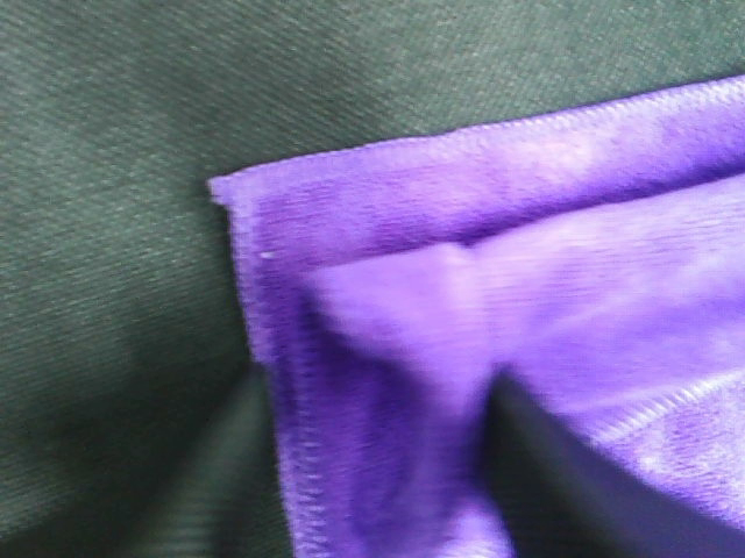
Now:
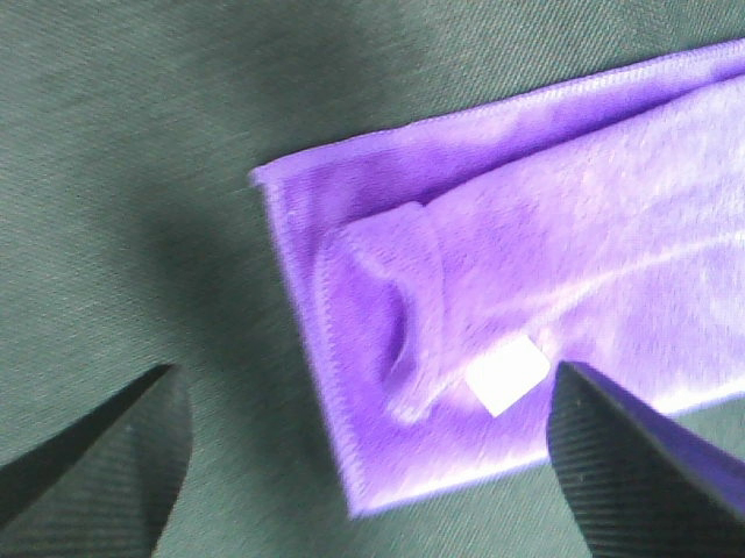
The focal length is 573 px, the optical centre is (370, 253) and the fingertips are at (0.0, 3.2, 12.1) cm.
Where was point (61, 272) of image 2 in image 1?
out of view
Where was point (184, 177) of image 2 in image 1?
[95, 188]
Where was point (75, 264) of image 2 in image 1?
out of view
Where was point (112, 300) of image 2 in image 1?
out of view
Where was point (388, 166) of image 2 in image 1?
[420, 193]
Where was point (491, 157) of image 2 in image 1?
[575, 189]
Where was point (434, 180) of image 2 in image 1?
[489, 218]
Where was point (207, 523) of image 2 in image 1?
out of view
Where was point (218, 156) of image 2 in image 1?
[152, 159]
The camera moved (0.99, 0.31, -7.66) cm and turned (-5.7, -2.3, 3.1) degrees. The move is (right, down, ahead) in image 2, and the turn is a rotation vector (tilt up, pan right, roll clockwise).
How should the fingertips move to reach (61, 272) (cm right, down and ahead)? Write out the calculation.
Match in image 1: out of view, so can't triangulate
Depth by eye ≈ 20.2 cm
Right of the camera = (x - centre x) * depth / focal length = (61 - 370) * 20.2 / 573 = -10.9 cm
Down from the camera = (y - centre y) * depth / focal length = (272 - 253) * 20.2 / 573 = 0.7 cm
From the fingertips = (right, down, depth) - fingertips = (-10.9, 0.7, 20.2) - (0.0, 3.2, 12.1) = (-10.9, -2.5, 8.1) cm
Is that point where the fingertips would close? no
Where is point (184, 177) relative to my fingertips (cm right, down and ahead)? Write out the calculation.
Match in image 1: (95, 188)
Lens distortion: small
Without the rotation = (95, 188) rotated by (5.7, 2.3, -3.1) degrees = (114, 146)
Parallax in x = 114 - 184 = -70 px
Pixels from centre = 114 - 370 = -256 px
Depth = (focal length * move right - pixels from centre * move ahead) / parallax = (573 * 0.99 - (-256) * (-7.66)) / (-70) = (567.27 - 1960.96) / (-70) = -1393.69 / (-70) = 19.9 cm
Right of the camera = (x - centre x) * depth / focal length = (184 - 370) * 19.9 / 573 = -6.5 cm
Down from the camera = (y - centre y) * depth / focal length = (177 - 253) * 19.9 / 573 = -2.6 cm
From the fingertips = (right, down, depth) - fingertips = (-6.5, -2.6, 19.9) - (0.0, 3.2, 12.1) = (-6.5, -5.8, 7.8) cm
Is that point where the fingertips would close? no
